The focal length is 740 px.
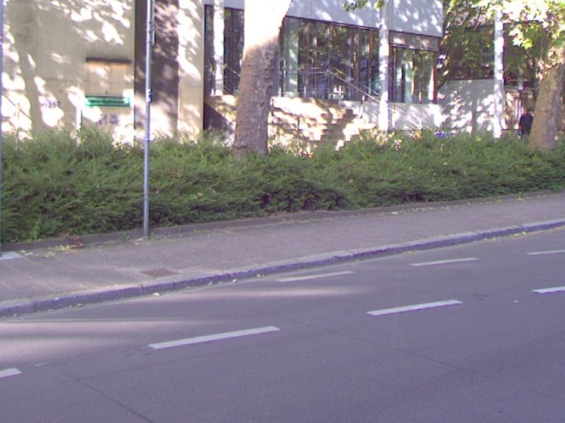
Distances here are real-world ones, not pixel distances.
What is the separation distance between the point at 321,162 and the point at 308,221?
9.39 feet

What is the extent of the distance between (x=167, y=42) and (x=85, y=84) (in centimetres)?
258

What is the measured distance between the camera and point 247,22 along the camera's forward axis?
1105 centimetres

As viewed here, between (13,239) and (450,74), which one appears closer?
(13,239)

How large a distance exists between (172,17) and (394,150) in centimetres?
753

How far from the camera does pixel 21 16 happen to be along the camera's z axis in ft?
52.7

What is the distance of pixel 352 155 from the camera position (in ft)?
44.5

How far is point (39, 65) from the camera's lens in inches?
648

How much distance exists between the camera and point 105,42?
17.5 m

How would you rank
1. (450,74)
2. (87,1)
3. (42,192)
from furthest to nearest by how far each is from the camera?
1. (450,74)
2. (87,1)
3. (42,192)

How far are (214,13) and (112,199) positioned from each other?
12760 mm

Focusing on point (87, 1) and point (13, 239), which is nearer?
point (13, 239)

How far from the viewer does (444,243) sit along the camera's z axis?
34.0 ft

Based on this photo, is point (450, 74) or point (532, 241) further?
point (450, 74)

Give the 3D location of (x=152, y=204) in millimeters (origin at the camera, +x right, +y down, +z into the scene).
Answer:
(-1688, -95, 9556)

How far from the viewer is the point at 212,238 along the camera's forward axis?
9.29 metres

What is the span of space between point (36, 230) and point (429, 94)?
97.1 feet

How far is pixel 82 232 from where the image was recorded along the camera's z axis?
8.92m

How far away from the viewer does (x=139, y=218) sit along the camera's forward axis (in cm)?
948

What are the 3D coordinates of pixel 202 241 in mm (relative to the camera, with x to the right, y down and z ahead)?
(-983, 351, 9015)

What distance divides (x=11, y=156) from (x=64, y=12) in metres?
7.99

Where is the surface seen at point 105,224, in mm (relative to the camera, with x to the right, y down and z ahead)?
(-2180, 156, 9064)

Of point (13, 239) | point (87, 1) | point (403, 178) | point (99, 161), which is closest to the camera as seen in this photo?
point (13, 239)
